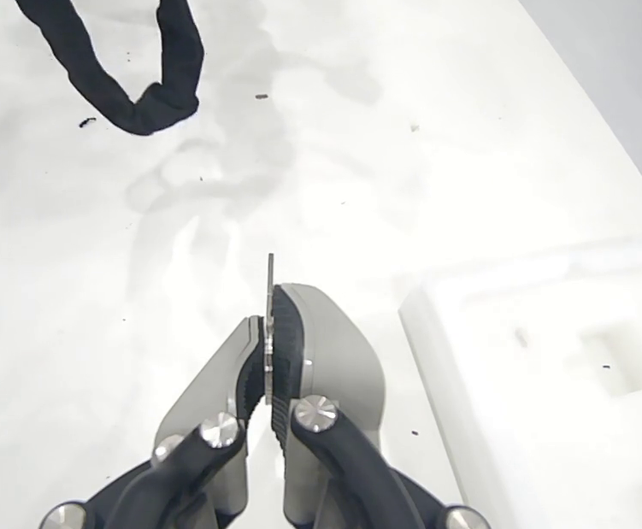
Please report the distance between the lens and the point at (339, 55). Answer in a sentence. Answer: The z-distance from the camera to the point at (339, 55) is 16.4 in.
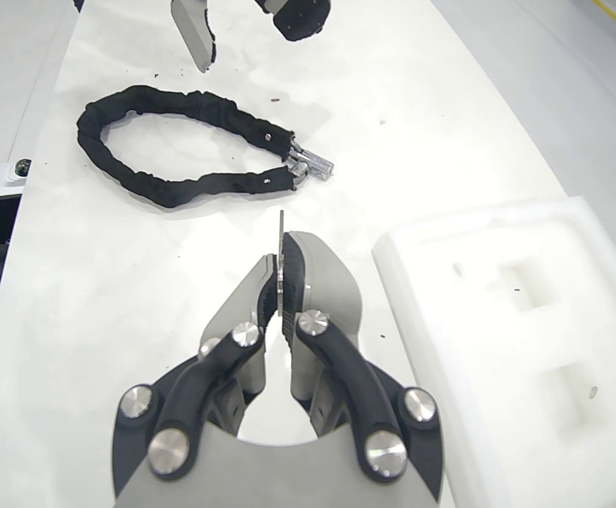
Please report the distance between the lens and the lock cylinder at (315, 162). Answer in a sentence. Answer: The z-distance from the camera to the lock cylinder at (315, 162) is 11.8 in.
